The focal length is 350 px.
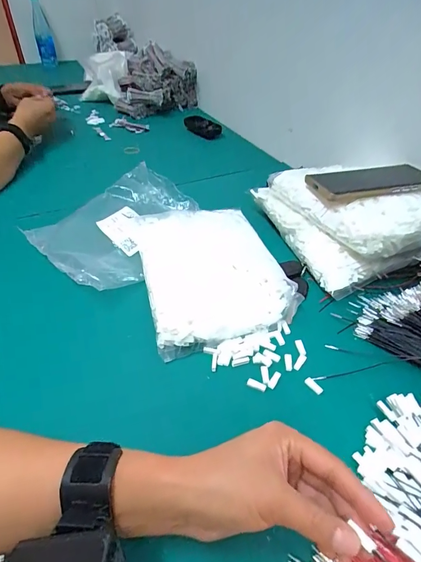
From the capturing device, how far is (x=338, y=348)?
1.355 ft

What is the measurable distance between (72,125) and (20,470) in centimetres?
89.3

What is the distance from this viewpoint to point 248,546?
26.7cm

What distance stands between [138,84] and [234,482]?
3.562 feet

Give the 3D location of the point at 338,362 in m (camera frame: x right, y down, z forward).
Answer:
(0.143, 0.091, 0.396)

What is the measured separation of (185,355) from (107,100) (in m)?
0.994

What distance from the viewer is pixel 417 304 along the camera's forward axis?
396mm

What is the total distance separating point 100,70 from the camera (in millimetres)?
1239

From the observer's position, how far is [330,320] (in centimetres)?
44.3

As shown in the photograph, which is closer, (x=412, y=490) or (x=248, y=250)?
(x=412, y=490)

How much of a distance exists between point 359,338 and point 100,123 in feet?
2.869

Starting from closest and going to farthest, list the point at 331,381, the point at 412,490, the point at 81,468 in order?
the point at 81,468 → the point at 412,490 → the point at 331,381

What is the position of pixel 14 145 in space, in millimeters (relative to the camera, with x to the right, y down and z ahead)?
(-381, -263, 688)

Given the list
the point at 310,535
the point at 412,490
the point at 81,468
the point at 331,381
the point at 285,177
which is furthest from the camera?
the point at 285,177

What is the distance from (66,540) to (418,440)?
0.917ft

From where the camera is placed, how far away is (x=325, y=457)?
0.244 meters

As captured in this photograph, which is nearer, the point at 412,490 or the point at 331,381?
the point at 412,490

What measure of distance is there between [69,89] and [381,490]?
1.476 m

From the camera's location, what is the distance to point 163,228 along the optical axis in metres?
0.524

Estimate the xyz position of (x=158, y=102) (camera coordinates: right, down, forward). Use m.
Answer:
(-0.161, -0.551, 1.094)

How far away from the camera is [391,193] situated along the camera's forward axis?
0.473m

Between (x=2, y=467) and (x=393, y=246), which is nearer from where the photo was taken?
(x=2, y=467)

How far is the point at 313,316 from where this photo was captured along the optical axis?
17.79 inches
